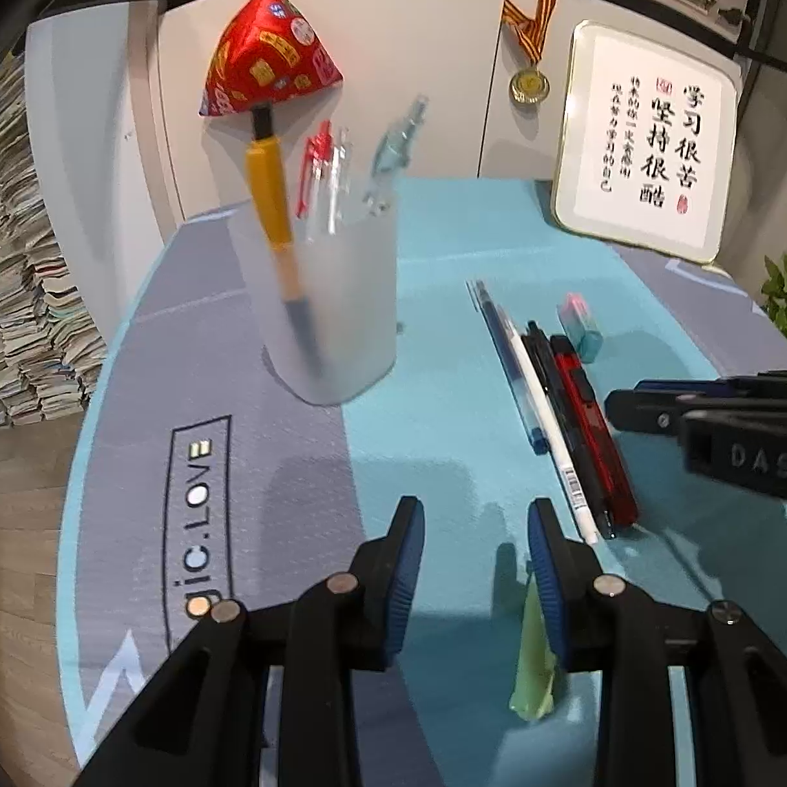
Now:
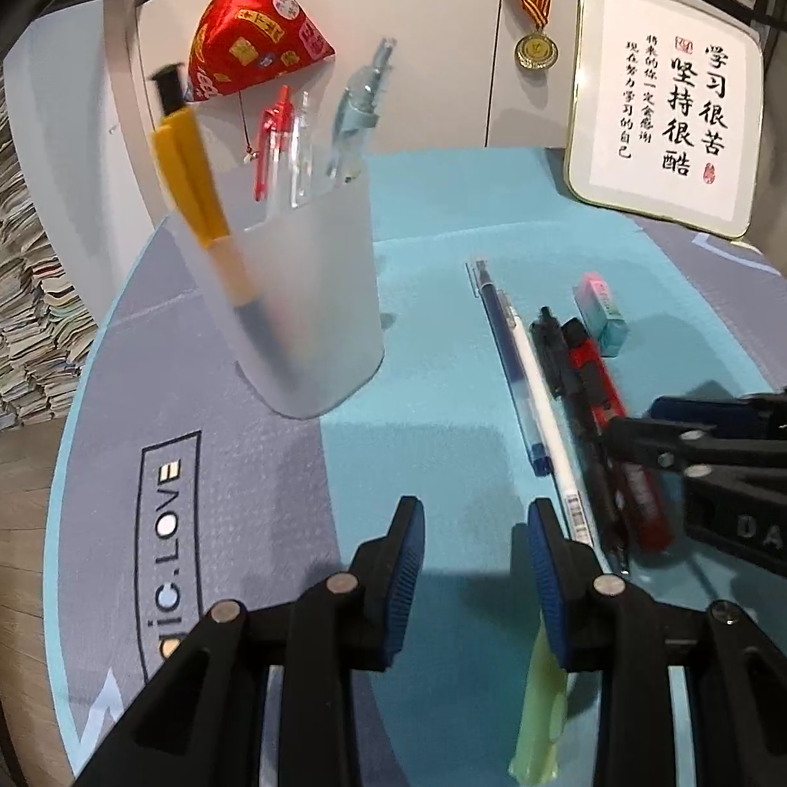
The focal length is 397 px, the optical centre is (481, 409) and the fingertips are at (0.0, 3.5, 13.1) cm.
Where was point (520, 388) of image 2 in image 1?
[519, 385]
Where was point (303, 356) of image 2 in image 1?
[332, 350]
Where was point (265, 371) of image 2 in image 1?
[299, 362]
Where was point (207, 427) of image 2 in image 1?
[237, 411]
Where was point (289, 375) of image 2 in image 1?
[320, 365]
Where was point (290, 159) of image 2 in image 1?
[330, 185]
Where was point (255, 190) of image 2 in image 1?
[298, 208]
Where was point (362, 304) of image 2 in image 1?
[383, 311]
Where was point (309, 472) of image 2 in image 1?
[332, 449]
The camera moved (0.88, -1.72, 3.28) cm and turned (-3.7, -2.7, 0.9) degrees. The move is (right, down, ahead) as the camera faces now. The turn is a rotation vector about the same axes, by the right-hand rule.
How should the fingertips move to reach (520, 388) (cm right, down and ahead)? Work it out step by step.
In image 1: (519, 385)
Lens distortion: small
With the camera's turn undone = (519, 385) rotated by (3.7, 2.7, -0.9) degrees = (538, 358)
Shift in y = 358 − 388 = -30 px
Pixels from centre = 358 − 409 = -51 px
Depth = (focal length × move down − pixels from centre × move ahead) ÷ shift = (397 × (-1.72) − (-51) × 3.28) ÷ (-30) = (-682.84 − (-167.28)) ÷ (-30) = -515.56 ÷ (-30) = 17.2 cm
Right of the camera = (x − centre x) × depth ÷ focal length = (520 − 481) × 17.2 ÷ 397 = 1.7 cm
Down from the camera = (y − centre y) × depth ÷ focal length = (388 − 409) × 17.2 ÷ 397 = -0.9 cm
Offset = (right, down, depth) − fingertips = (1.7, -0.9, 17.2) − (0.0, 3.5, 13.1) = (1.7, -4.4, 4.1) cm
Is that point where the fingertips would close? no
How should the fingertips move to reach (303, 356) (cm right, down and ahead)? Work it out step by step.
In image 1: (332, 350)
Lens distortion: too large to triangulate
Estimated depth ≈ 13.9 cm
Right of the camera ≈ -6.8 cm
Down from the camera ≈ -2.0 cm
Offset = (right, down, depth) − fingertips = (-6.8, -2.0, 13.9) − (0.0, 3.5, 13.1) = (-6.8, -5.5, 0.8) cm
Is that point where the fingertips would close? no
